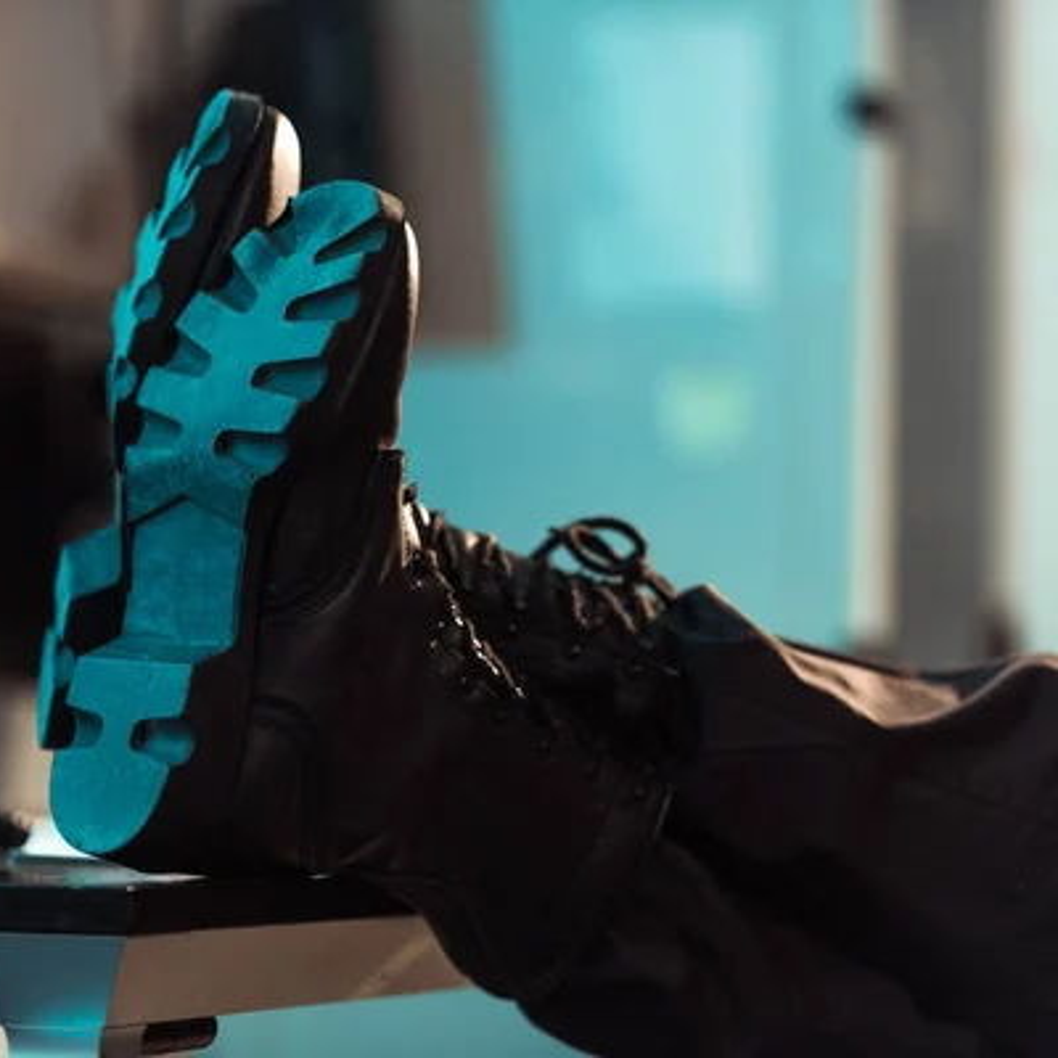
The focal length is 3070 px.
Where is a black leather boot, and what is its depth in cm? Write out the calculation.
Pixel: (329, 638)
Edge pixels: (202, 297), (488, 987)
Size in pixels = √((488 - 202)² + (987 - 297)²) = 747 px
Actual size ≈ 29.4 cm
Depth = focal length · actual size / size in pixels = 3070 · 29.4 / 747 = 120.8 cm
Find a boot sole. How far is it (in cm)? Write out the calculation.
Pixel: (215, 527)
Edge pixels: (109, 855), (337, 183)
Size in pixels = √((337 - 109)² + (855 - 183)²) = 710 px
Actual size ≈ 27.7 cm
Depth = focal length · actual size / size in pixels = 3070 · 27.7 / 710 = 119.8 cm
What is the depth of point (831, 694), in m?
1.298
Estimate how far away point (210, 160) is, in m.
1.244
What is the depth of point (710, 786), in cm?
129.3
